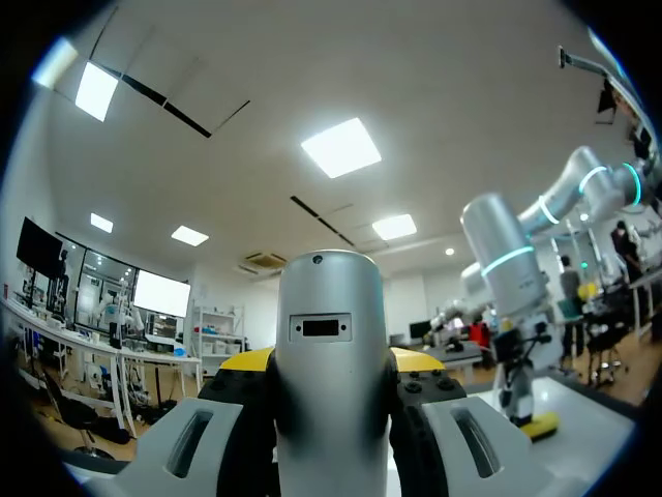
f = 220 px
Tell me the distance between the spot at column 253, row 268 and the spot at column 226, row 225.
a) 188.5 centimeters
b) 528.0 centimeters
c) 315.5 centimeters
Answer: a) 188.5 centimeters
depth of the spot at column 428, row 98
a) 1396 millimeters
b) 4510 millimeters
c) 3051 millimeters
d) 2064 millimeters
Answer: a) 1396 millimeters
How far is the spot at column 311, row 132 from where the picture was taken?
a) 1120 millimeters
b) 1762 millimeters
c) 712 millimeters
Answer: b) 1762 millimeters
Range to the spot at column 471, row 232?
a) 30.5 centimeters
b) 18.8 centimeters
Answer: a) 30.5 centimeters
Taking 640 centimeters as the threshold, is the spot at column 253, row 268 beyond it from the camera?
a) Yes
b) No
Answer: b) No
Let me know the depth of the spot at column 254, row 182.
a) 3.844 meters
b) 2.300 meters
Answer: b) 2.300 meters
